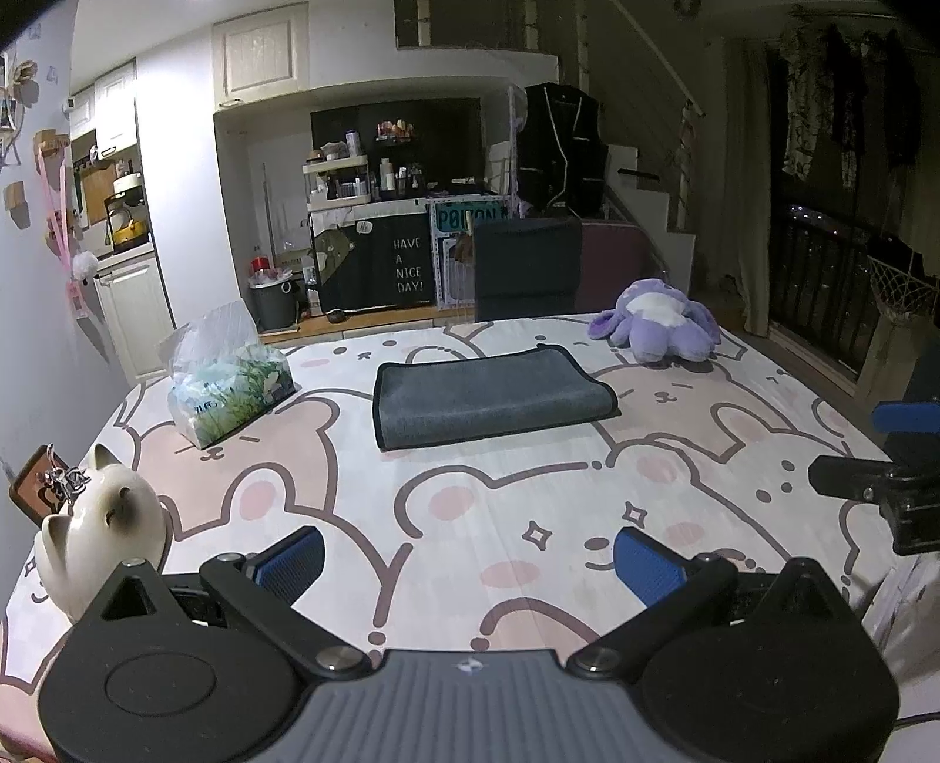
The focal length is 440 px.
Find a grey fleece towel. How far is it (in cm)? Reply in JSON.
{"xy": [455, 401], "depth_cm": 56.4}
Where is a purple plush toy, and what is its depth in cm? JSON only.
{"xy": [654, 318], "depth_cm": 66.2}
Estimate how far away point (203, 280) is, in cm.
189.0
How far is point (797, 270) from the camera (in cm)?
225.5
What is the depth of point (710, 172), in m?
2.345
